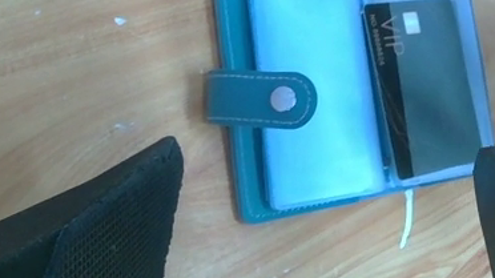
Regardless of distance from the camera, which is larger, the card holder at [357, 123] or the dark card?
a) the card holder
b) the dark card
a) the card holder
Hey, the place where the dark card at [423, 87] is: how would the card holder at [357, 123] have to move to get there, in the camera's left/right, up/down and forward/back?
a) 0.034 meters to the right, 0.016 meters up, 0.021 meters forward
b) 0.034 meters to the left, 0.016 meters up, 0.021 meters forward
a) 0.034 meters to the right, 0.016 meters up, 0.021 meters forward
